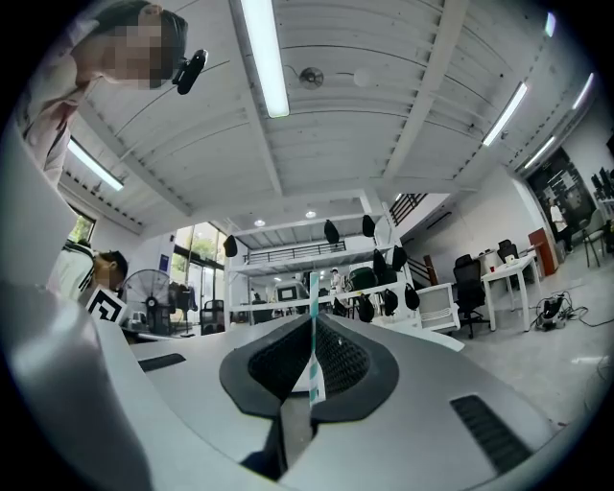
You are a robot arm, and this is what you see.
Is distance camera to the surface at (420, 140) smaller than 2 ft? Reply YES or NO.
NO.
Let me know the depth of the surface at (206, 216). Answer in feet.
7.9 ft.
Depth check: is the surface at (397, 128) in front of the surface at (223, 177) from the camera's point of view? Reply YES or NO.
YES.
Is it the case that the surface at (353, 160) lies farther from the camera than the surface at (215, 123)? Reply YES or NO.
YES.
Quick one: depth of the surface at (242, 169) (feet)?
6.3 ft.
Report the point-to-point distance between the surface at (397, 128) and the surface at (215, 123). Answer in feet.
7.8 ft.
